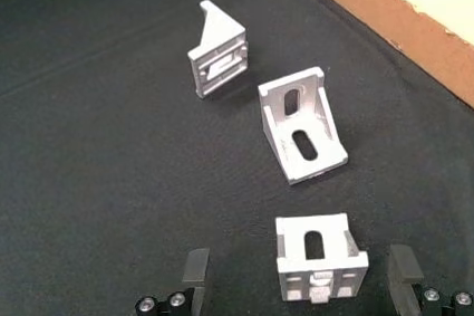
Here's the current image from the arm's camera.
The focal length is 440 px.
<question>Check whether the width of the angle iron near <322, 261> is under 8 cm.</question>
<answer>yes</answer>
